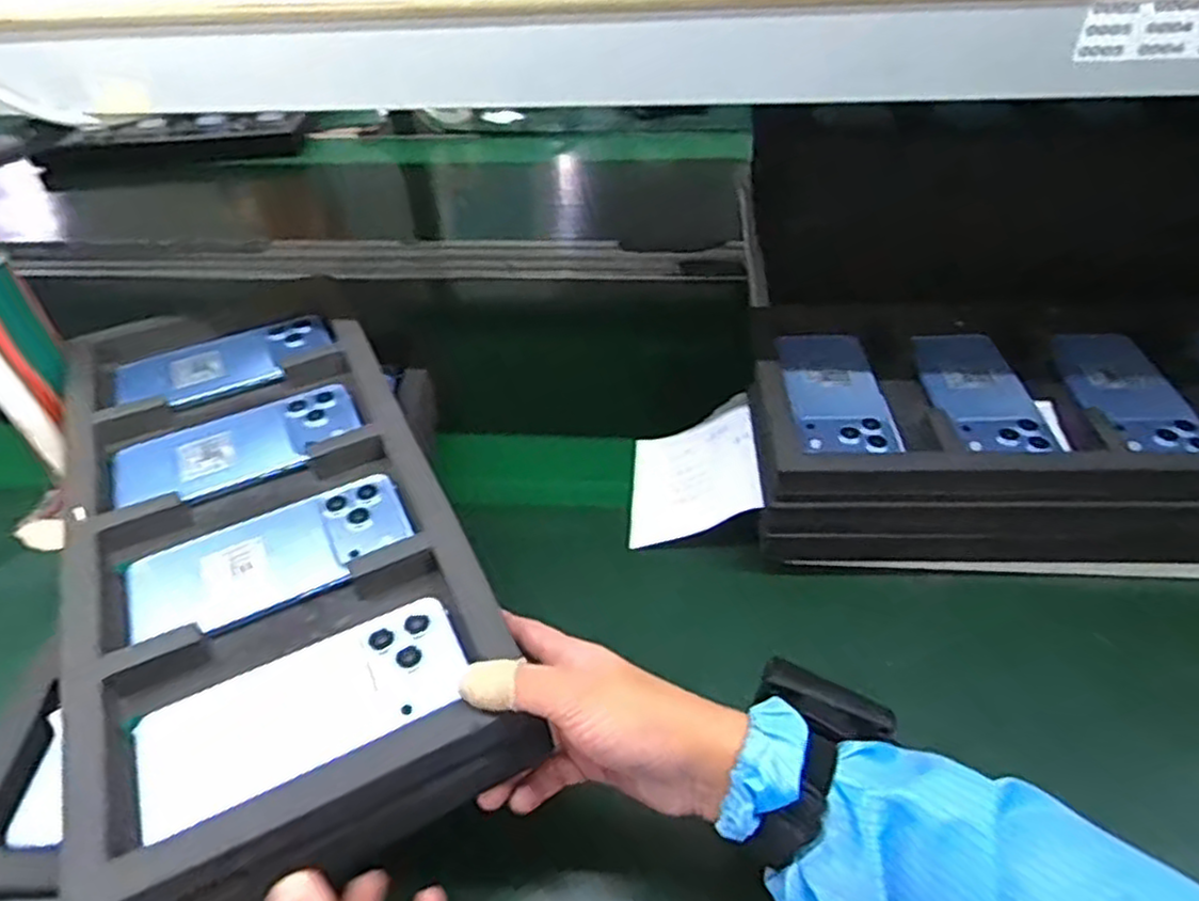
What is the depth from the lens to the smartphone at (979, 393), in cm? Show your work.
Edges: (912, 339), (1065, 449)
Actual size across the view ≈ 14.2 cm
Size in the image = √((1065 - 912)² + (449 - 339)²) = 188 px
Focal length ≈ 770 px
Depth = focal length × actual size / size in the image = 770 × 14.2 / 188 = 58.2 cm
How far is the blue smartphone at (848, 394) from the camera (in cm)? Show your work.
Edges: (775, 340), (905, 450)
Actual size across the view ≈ 13.4 cm
Size in the image = √((905 - 775)² + (450 - 340)²) = 170 px
Depth = focal length × actual size / size in the image = 770 × 13.4 / 170 = 60.7 cm
